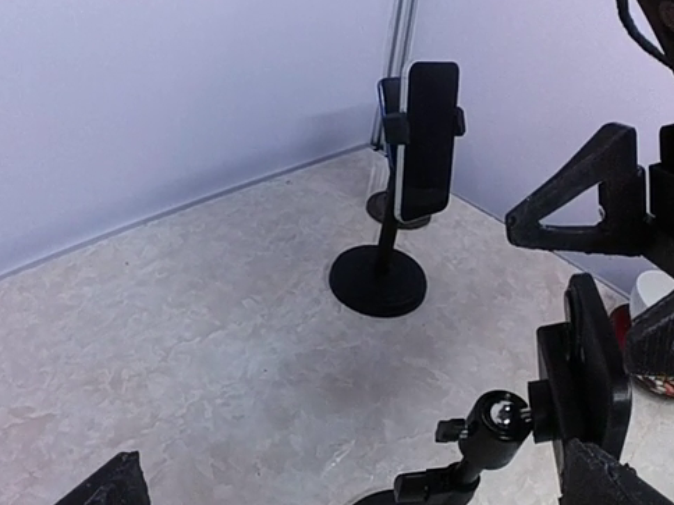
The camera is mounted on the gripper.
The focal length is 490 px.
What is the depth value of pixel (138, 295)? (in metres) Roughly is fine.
0.51 metres.
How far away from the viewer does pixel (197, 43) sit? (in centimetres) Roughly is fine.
57 centimetres.
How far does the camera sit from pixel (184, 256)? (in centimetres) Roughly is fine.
57 centimetres.
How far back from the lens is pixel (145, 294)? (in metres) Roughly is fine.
0.51 metres.
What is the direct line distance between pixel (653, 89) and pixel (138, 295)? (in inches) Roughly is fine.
27 inches.
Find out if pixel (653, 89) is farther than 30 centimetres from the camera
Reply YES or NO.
YES.
